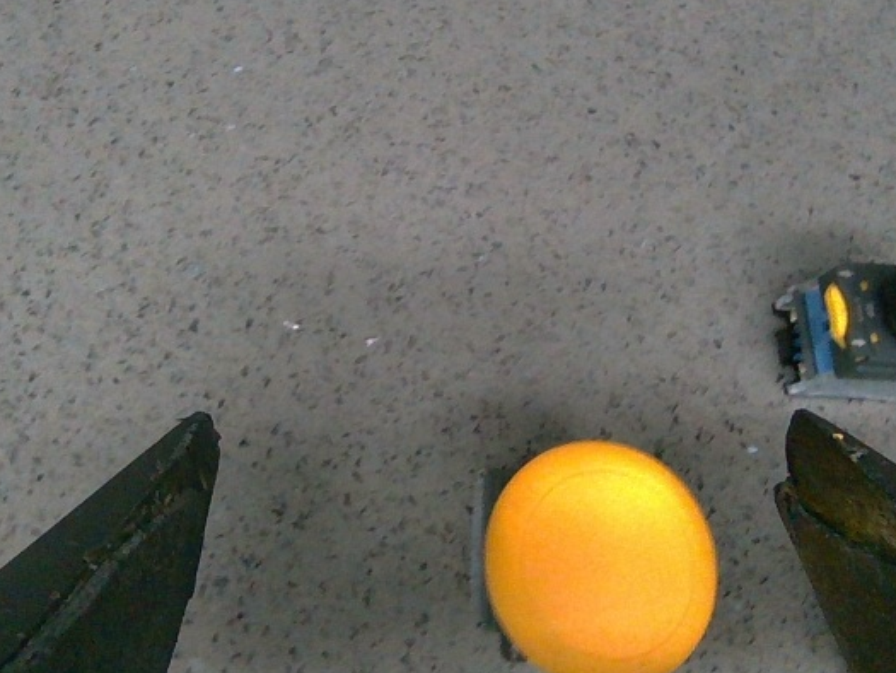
What's the sideways correction so the jaws line up with the yellow button? Use a full sentence.
Centering the tool tip on the yellow button calls for a sideways translation of 1.8 centimeters to the right.
Tell me the distance from the camera to the yellow button. Use a full sentence.
Relative to the camera, the yellow button sits at a depth of 10.5 centimeters.
